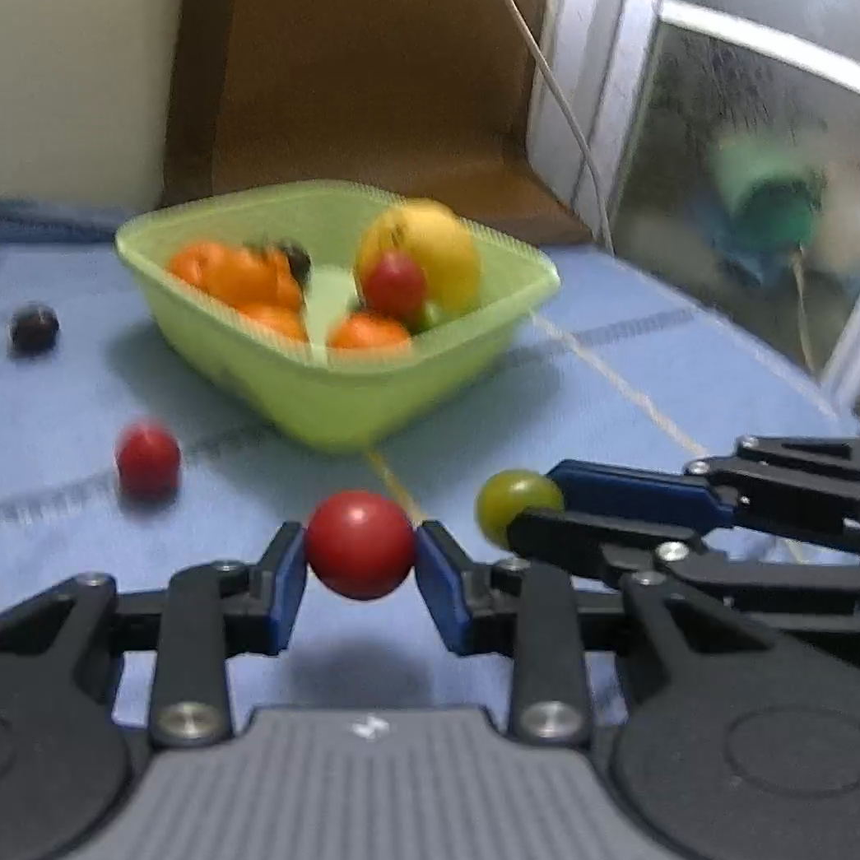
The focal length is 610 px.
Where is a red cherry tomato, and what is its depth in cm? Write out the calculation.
Position in the image: (359, 544)
Endpoints: (360, 490), (360, 601)
Size in pixels = 601 − 490 = 111 px
Actual size ≈ 2.6 cm
Depth = focal length × actual size ÷ size in pixels = 610 × 2.6 ÷ 111 = 14.3 cm
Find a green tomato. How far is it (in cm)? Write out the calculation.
Position in the image: (511, 505)
Endpoints: (479, 526), (547, 479)
Size in pixels = √((547 − 479)² + (526 − 479)²) = 83 px
Actual size ≈ 2.4 cm
Depth = focal length × actual size ÷ size in pixels = 610 × 2.4 ÷ 83 = 17.6 cm
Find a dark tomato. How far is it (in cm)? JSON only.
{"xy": [34, 327], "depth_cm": 26.1}
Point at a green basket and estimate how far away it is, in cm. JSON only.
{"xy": [355, 397], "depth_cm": 20.9}
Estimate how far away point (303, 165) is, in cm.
46.2
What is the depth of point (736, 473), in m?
0.165
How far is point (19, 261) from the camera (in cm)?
32.8
